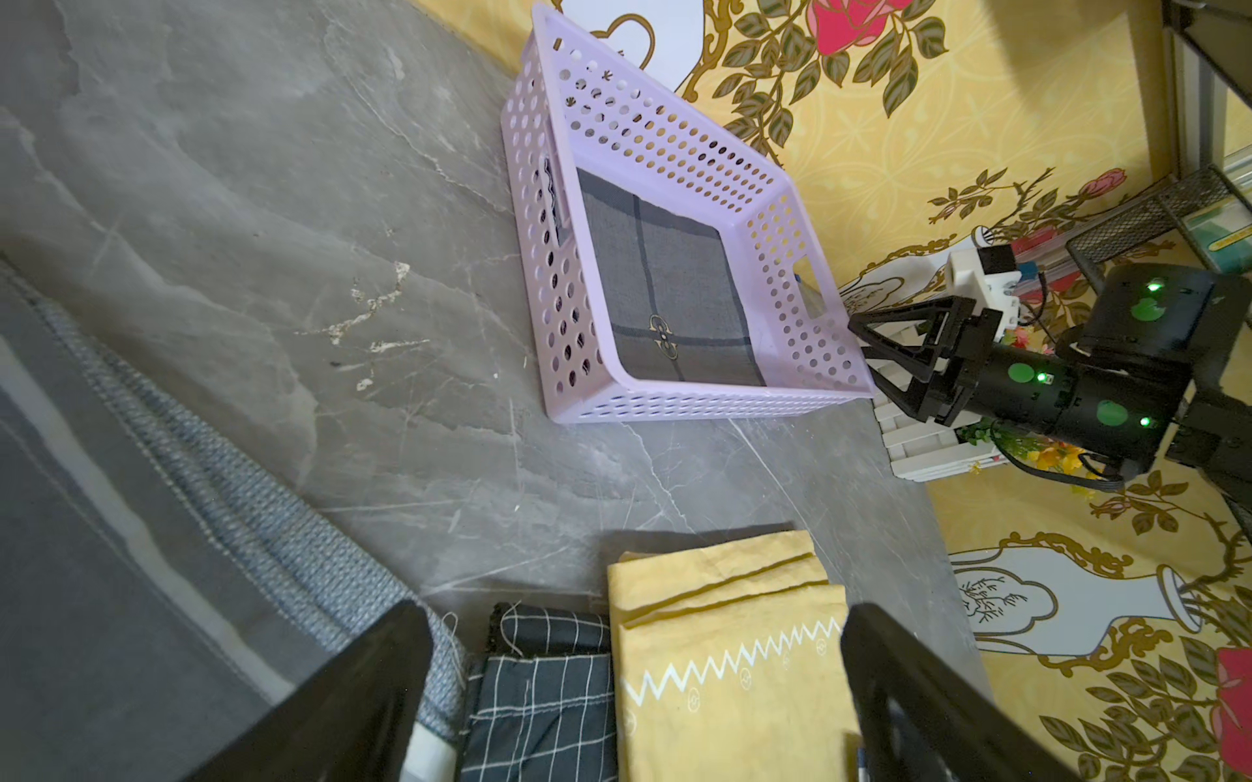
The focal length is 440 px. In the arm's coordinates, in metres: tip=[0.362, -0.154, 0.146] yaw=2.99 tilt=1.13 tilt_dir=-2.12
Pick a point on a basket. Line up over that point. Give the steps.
Basket: at (589, 115)
Where the gripper would land: (436, 636)
Offset right in the picture: about 0.039 m
Offset up in the picture: about 0.351 m
Picture right, in the arm's axes = (cos(yaw), sin(yaw)) = (cos(2.99), sin(2.99)) = (-0.989, 0.151)
Picture up, in the arm's axes = (-sin(yaw), cos(yaw)) = (-0.151, -0.989)
Move = offset right * picture right + offset up * picture up = 0.039 * (-0.989, 0.151) + 0.351 * (-0.151, -0.989) = (-0.092, -0.341) m
Goal = tip + move = (0.362, -0.154) + (-0.092, -0.341) = (0.270, -0.495) m
Distance to move = sqrt((-0.092)^2 + (-0.341)^2) = 0.353 m
Already lined up (within 0.02 m)? 0.353 >= 0.02, so no
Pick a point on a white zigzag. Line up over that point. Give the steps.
White zigzag: at (793, 639)
Where the gripper would land: (436, 636)
Offset right in the picture: about 0.253 m
Offset up in the picture: about 0.001 m
Picture right, in the arm's axes = (cos(yaw), sin(yaw)) = (cos(2.99), sin(2.99)) = (-0.989, 0.151)
Picture up, in the arm's axes = (-sin(yaw), cos(yaw)) = (-0.151, -0.989)
Move = offset right * picture right + offset up * picture up = 0.253 * (-0.989, 0.151) + 0.001 * (-0.151, -0.989) = (-0.250, 0.037) m
Goal = tip + move = (0.362, -0.154) + (-0.250, 0.037) = (0.112, -0.117) m
Distance to move = sqrt((-0.250)^2 + 0.037^2) = 0.253 m
Already lined up (within 0.02 m)? 0.253 >= 0.02, so no
